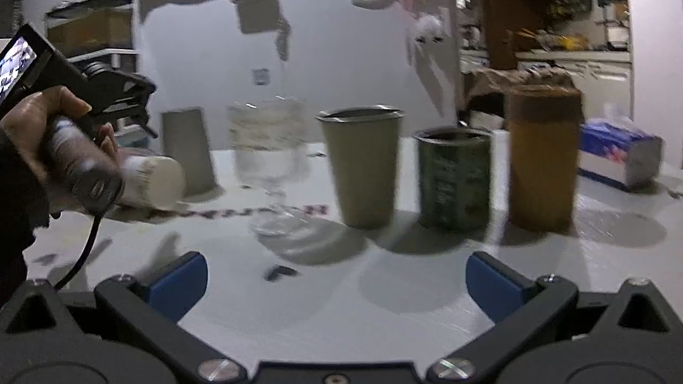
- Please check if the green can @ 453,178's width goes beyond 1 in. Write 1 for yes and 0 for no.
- 1
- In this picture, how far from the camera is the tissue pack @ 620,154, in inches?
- 14.3 in.
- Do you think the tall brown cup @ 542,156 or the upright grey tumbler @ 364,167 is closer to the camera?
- The tall brown cup.
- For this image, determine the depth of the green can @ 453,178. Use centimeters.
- 32.2 cm.
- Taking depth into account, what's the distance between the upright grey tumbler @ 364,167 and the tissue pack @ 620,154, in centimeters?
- 28.5 cm.
